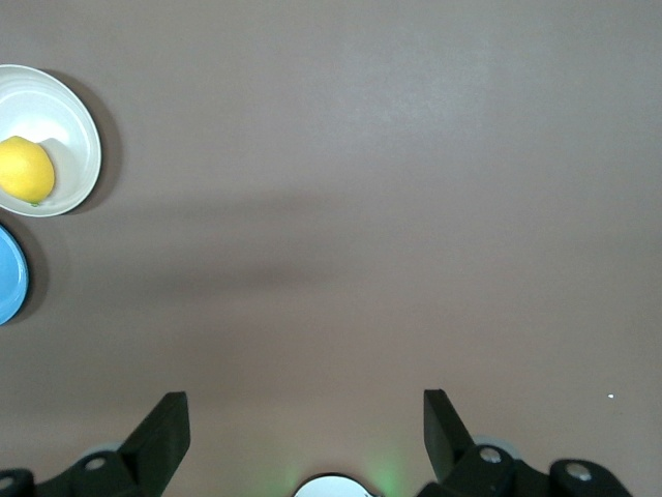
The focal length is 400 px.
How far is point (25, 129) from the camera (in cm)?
54.4
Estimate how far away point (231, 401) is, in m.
0.63
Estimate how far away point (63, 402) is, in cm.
63.8
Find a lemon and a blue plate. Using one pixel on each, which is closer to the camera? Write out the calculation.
Lemon: pixel (26, 166), depth ≈ 50.3 cm
Blue plate: pixel (12, 259), depth ≈ 56.6 cm
Compare the depths: 50.3 < 56.6
Closer: lemon
